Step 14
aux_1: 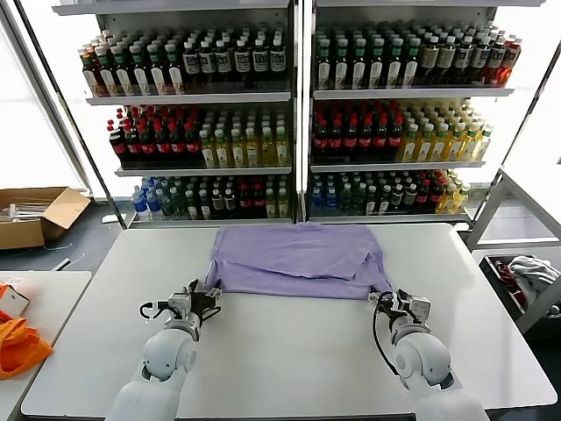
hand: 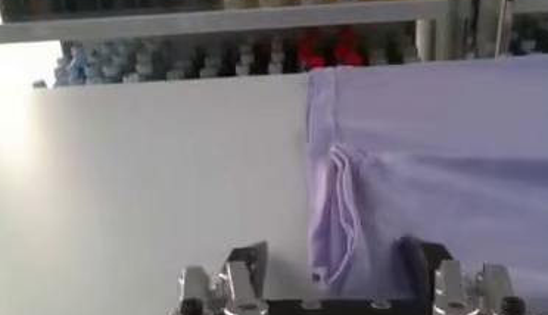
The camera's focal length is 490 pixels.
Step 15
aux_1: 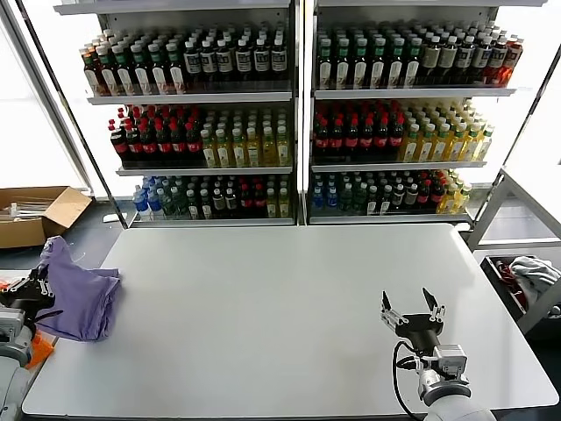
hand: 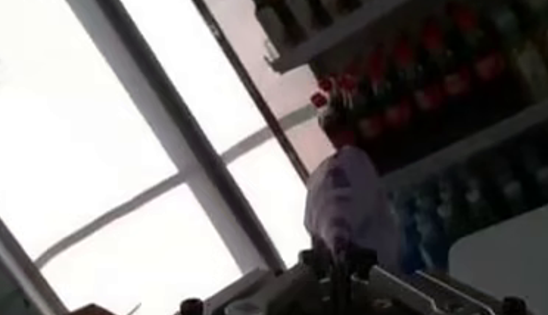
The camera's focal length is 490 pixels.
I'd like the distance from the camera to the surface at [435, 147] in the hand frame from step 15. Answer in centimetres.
106.0 cm
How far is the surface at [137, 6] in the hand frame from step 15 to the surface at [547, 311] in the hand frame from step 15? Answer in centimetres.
166.5 cm
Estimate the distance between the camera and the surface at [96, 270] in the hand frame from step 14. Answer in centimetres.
24.5 cm
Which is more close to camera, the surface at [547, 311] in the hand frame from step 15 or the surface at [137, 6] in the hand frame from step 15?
the surface at [547, 311] in the hand frame from step 15
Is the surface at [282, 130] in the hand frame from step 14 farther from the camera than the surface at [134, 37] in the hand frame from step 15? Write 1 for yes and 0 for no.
0
